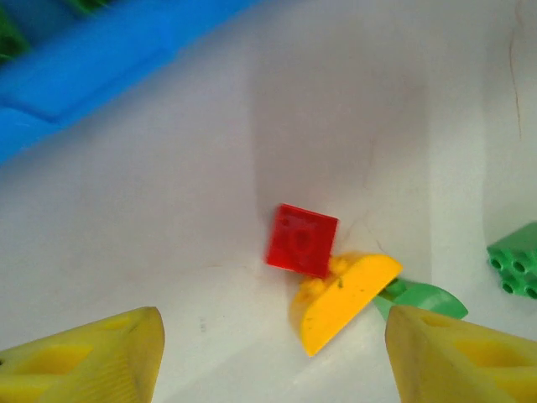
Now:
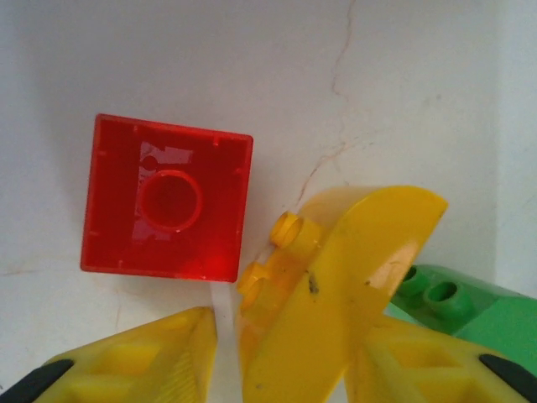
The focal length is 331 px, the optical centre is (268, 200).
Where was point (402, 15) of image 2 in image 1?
[397, 150]
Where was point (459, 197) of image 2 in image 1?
[428, 241]
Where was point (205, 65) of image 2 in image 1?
[304, 172]
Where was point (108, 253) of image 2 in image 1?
[273, 254]
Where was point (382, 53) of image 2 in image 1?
[387, 168]
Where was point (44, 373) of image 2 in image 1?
on the gripper
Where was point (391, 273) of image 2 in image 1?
[389, 268]
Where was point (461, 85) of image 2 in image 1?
[428, 184]
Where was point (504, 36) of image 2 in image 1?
[450, 160]
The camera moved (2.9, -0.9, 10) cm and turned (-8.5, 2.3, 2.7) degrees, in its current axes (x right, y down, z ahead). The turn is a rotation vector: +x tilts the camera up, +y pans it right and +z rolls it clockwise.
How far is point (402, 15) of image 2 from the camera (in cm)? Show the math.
Same point in image 1: (397, 150)
Lens distortion: small
Without the rotation = (397, 150) rotated by (8.5, -2.3, -2.7) degrees = (382, 93)
Shift in y = 93 - 15 = 78 px
Pixels from centre = 93 - 200 = -107 px
Depth = (focal length * move down - pixels from centre * move ahead) / shift = (331 * (-0.9) - (-107) * 10) / 78 = (-297.9 - (-1070)) / 78 = 772.1 / 78 = 9.9 cm
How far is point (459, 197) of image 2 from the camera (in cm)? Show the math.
Same point in image 1: (428, 241)
Lens distortion: small
Without the rotation = (428, 241) rotated by (8.5, -2.3, -2.7) degrees = (412, 184)
Shift in x = 412 - 459 = -47 px
Pixels from centre = 412 - 268 = 144 px
Depth = (focal length * move right - pixels from centre * move ahead) / shift = (331 * 2.9 - 144 * 10) / (-47) = (959.9 - 1440) / (-47) = -480.1 / (-47) = 10.2 cm
